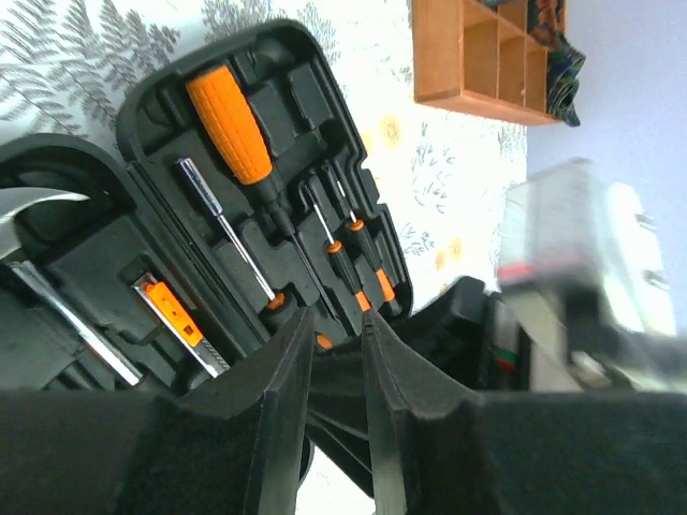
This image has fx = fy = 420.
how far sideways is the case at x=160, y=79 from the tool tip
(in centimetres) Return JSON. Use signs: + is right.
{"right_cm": -8.1}
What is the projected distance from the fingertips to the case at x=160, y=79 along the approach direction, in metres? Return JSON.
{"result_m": 0.105}
